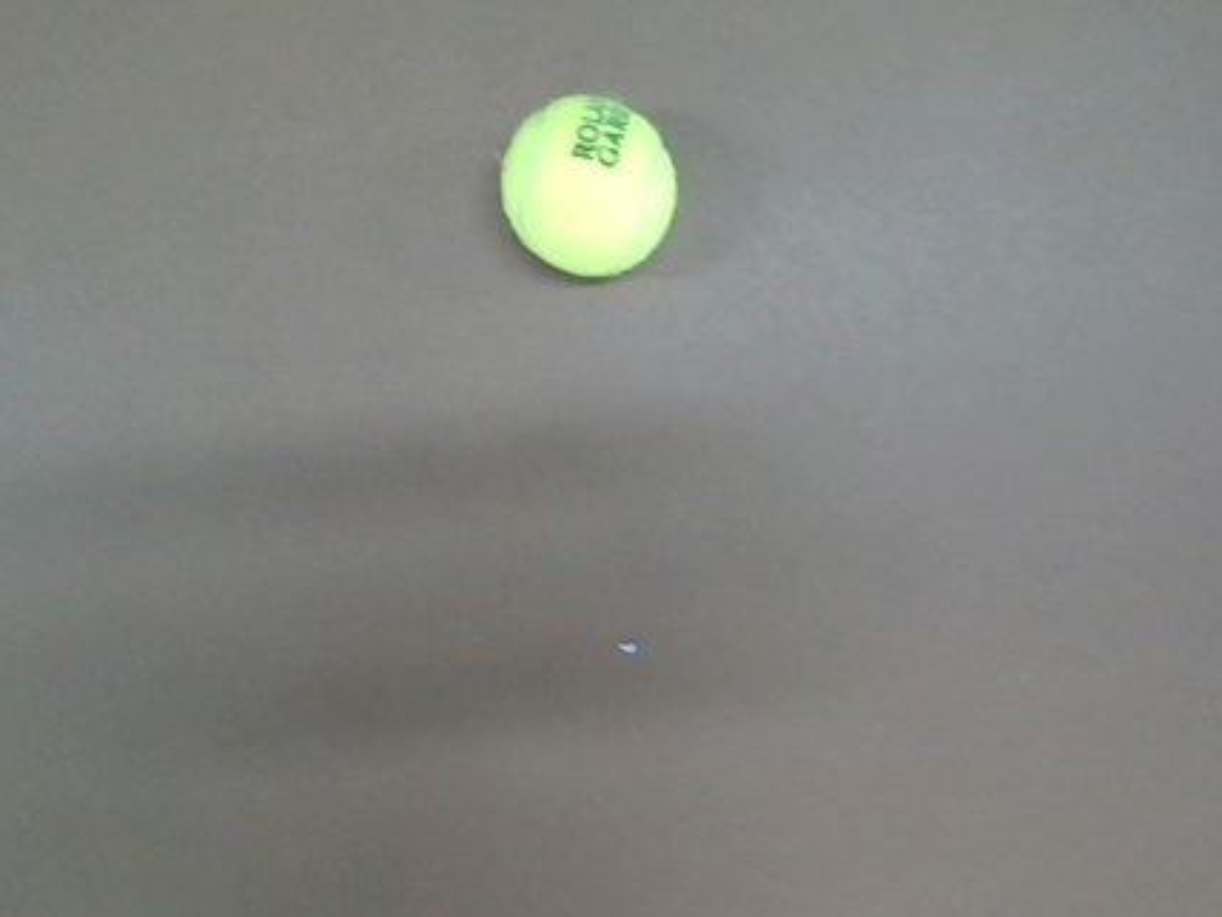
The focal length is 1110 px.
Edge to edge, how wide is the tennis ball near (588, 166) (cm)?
6.7 cm
